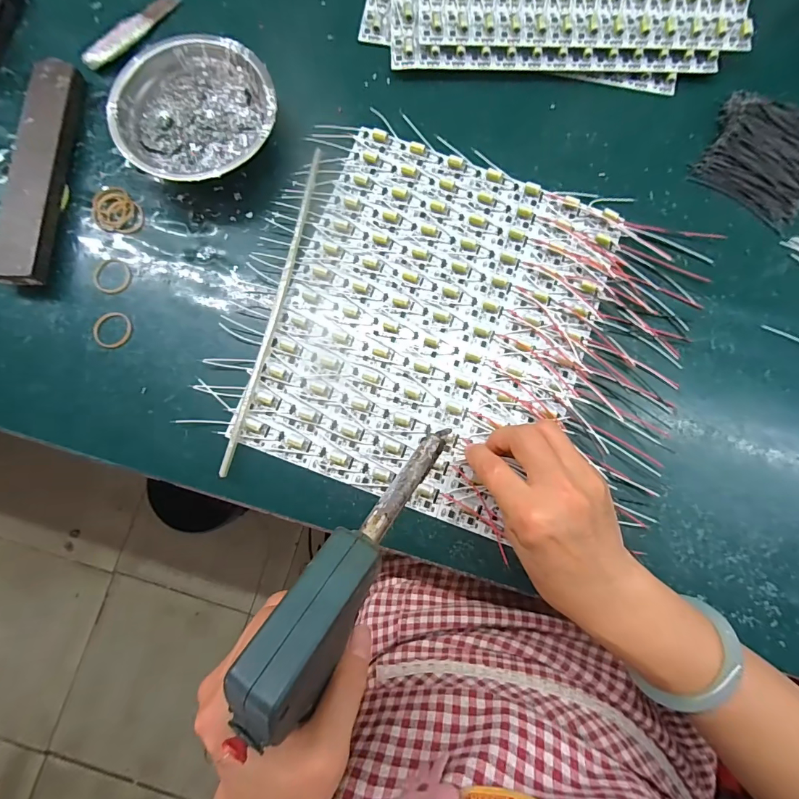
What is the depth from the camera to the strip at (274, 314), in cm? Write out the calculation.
Opposite edges: (320, 159), (222, 478)
Real span across the view ≈ 26.8 cm
Span in the image = √((320 - 222)² + (478 - 159)²) = 334 px
Focal length ≈ 410 px
Depth = focal length × real span / span in the image = 410 × 26.8 / 334 = 32.9 cm
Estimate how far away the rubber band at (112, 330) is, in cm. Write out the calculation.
Opposite edges: (91, 331), (133, 331)
Real span across the view ≈ 3.4 cm
Span in the image = 133 - 91 = 42 px
Depth = focal length × real span / span in the image = 410 × 3.4 / 42 = 33.2 cm
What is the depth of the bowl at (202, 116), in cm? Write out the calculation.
Opposite edges: (106, 108), (278, 108)
Real span across the view ≈ 14.2 cm
Span in the image = 278 - 106 = 172 px
Depth = focal length × real span / span in the image = 410 × 14.2 / 172 = 33.8 cm
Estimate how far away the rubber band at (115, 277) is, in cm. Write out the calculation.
Opposite edges: (93, 277), (132, 277)
Real span across the view ≈ 3.3 cm
Span in the image = 132 - 93 = 39 px
Depth = focal length × real span / span in the image = 410 × 3.3 / 39 = 34.7 cm
